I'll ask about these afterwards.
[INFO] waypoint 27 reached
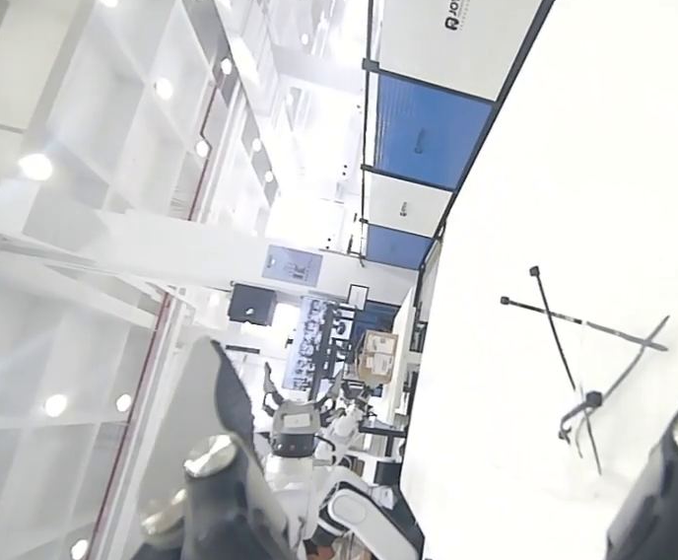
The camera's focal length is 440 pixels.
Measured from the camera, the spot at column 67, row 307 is 4.53 meters away.
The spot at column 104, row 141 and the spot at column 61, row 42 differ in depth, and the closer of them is the spot at column 61, row 42.
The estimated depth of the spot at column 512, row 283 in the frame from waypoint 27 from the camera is 0.38 meters.
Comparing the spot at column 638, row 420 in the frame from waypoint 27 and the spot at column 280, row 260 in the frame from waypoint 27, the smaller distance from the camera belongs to the spot at column 638, row 420 in the frame from waypoint 27.
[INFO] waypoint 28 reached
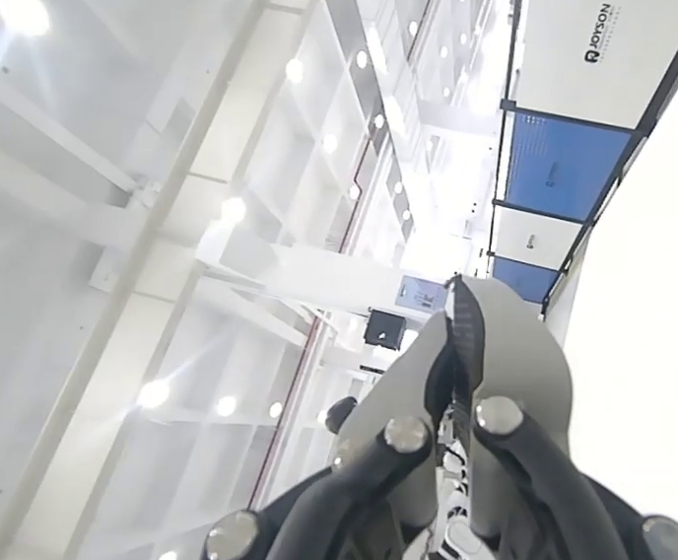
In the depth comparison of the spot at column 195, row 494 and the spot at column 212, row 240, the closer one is the spot at column 212, row 240.
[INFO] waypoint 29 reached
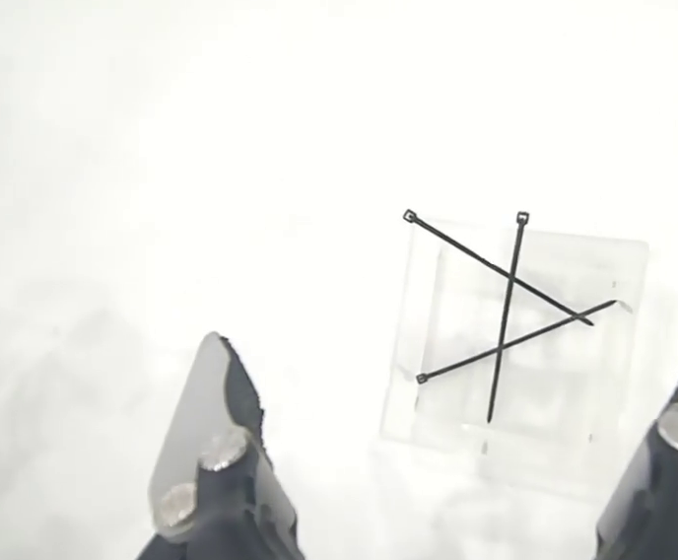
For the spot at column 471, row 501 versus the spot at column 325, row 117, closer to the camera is the spot at column 471, row 501.
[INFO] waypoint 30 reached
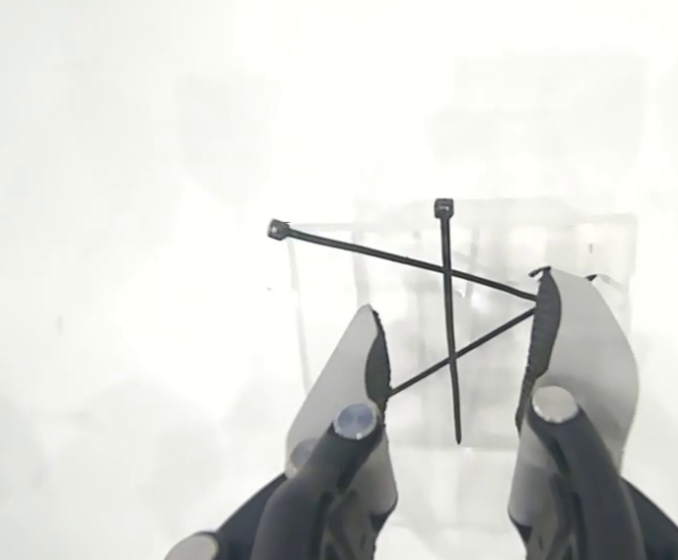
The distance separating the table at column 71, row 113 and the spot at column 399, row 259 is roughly 0.13 meters.
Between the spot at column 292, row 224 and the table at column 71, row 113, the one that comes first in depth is the spot at column 292, row 224.
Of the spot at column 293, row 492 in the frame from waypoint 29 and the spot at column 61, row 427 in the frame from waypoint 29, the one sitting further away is the spot at column 61, row 427 in the frame from waypoint 29.
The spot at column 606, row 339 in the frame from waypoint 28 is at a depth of 0.48 meters.
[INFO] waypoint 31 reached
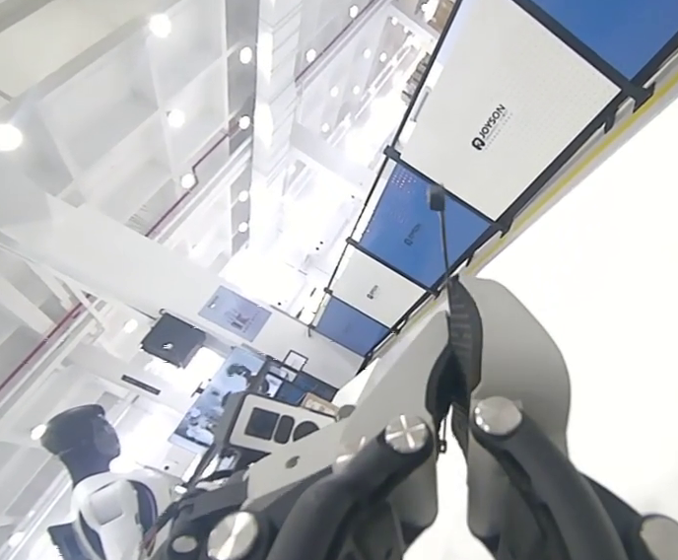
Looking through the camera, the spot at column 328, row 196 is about 6.03 meters away.
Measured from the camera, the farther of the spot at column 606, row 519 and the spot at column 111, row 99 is the spot at column 111, row 99.
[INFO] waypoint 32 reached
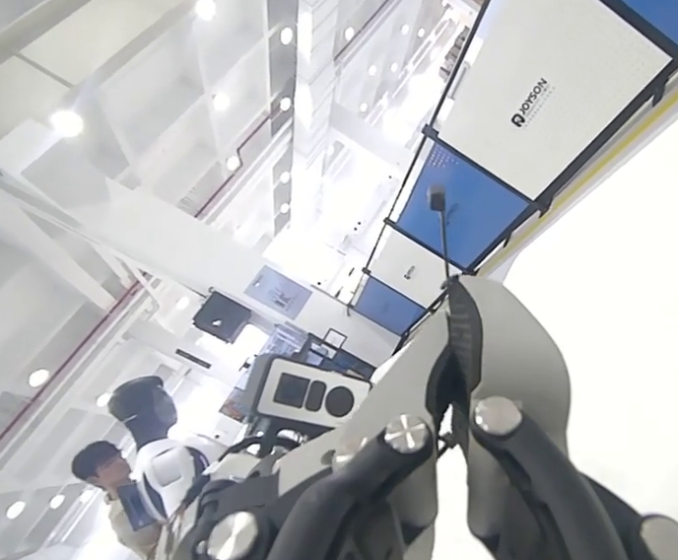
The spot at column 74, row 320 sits 5.11 meters from the camera.
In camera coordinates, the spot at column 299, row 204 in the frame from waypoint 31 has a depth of 6.02 meters.
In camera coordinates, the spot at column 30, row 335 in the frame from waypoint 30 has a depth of 0.23 meters.
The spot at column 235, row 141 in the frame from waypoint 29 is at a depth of 0.27 meters.
